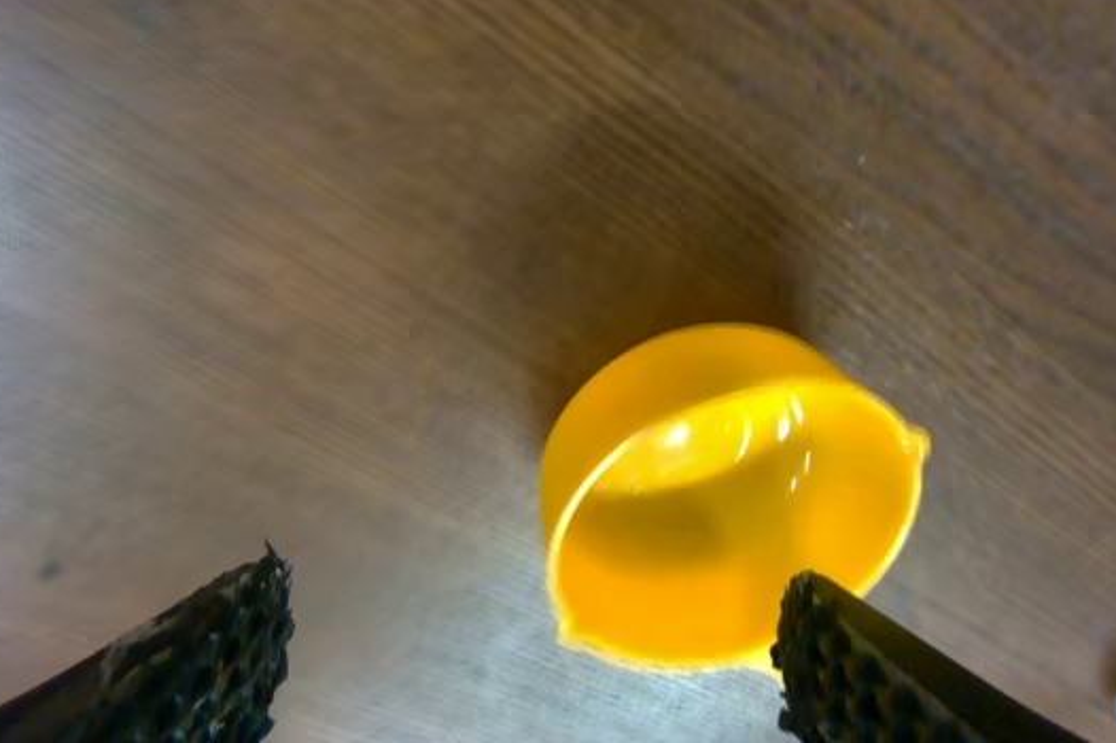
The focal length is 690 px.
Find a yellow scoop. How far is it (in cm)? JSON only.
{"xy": [730, 465], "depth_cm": 14.1}
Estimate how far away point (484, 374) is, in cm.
13.4
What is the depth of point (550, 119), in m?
0.12
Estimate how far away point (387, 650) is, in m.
0.16
